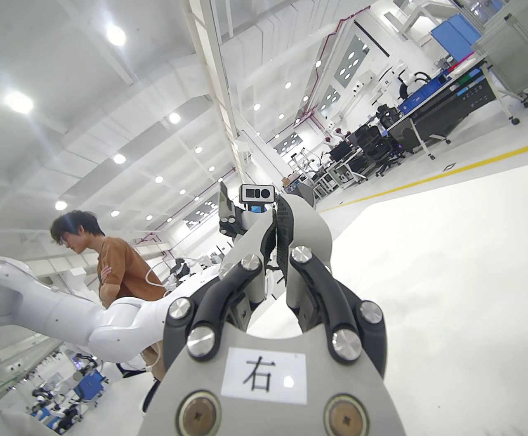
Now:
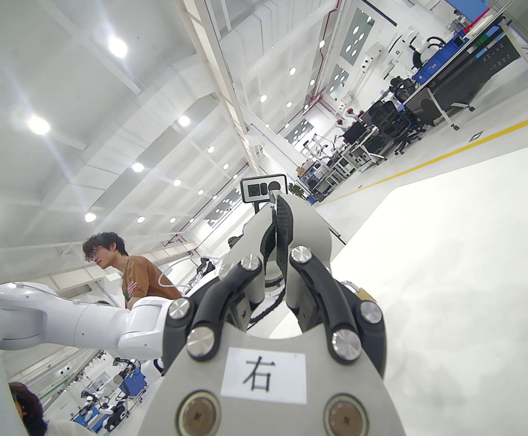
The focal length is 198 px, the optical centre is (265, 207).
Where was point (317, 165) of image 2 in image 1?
[303, 178]
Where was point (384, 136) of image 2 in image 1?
[367, 158]
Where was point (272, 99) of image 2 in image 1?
[265, 109]
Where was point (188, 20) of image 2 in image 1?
[192, 21]
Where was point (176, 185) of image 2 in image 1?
[158, 182]
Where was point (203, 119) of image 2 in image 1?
[194, 119]
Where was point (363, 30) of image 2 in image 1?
[357, 57]
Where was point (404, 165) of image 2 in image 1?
[383, 187]
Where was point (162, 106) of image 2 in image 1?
[154, 100]
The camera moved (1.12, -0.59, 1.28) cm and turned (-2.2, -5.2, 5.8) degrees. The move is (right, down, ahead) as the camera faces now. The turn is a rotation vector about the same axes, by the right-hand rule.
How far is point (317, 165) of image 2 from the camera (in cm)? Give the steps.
Match in image 1: (303, 178)
Lens distortion: small
Corrected for the turn = (303, 178) rotated by (2.2, 5.2, -5.8) degrees = (319, 165)
Disparity in x = 319 - 317 = 2 px, too small to triangulate
Depth by eye ≈ 632.4 cm
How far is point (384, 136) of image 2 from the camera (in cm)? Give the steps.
Match in image 1: (367, 158)
Lens distortion: small
Corrected for the turn = (367, 158) rotated by (2.2, 5.2, -5.8) degrees = (386, 135)
Disparity in x = 386 - 384 = 2 px, too small to triangulate
Depth by eye ≈ 429.1 cm
